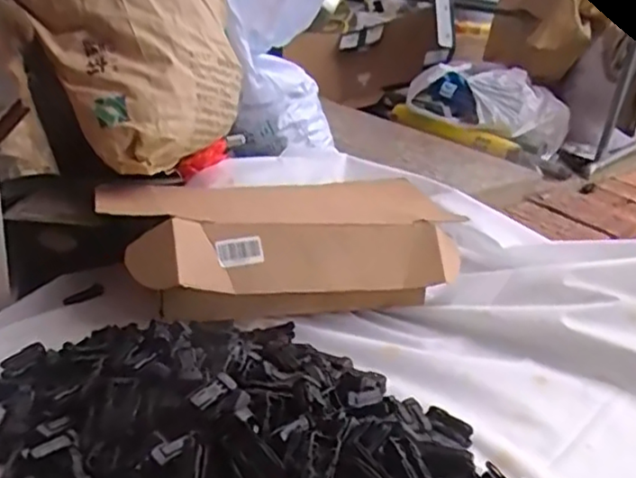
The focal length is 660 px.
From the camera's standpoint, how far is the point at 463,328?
75.4 centimetres

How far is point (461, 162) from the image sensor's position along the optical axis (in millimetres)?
1604

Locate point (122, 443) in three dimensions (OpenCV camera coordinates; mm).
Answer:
(-149, 155, 500)

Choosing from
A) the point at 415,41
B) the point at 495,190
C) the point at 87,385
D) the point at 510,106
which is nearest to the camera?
the point at 87,385

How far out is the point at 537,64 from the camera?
1831 millimetres

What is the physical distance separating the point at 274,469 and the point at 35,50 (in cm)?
62.8

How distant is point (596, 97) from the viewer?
1.778 m

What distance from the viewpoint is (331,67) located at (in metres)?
2.111

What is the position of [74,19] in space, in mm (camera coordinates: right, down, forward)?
(-306, -276, 828)

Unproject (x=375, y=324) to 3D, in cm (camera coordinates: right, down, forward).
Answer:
(6.7, 10.0, 77.3)

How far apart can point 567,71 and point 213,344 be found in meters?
1.592

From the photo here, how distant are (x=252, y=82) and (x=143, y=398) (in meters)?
0.690

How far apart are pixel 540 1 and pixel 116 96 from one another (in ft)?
4.552

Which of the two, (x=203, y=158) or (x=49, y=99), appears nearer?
(x=49, y=99)

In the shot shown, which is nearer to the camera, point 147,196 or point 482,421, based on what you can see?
point 482,421

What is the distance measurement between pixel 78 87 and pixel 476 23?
1.627 meters

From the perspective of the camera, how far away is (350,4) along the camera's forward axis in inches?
95.90

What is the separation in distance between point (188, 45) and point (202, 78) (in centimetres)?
4.5

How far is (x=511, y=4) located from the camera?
75.71 inches

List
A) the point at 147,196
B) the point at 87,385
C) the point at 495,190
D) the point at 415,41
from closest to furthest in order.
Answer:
the point at 87,385 < the point at 147,196 < the point at 495,190 < the point at 415,41

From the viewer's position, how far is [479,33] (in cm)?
214.0

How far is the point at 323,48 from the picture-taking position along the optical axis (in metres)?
2.090

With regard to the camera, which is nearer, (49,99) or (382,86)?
(49,99)
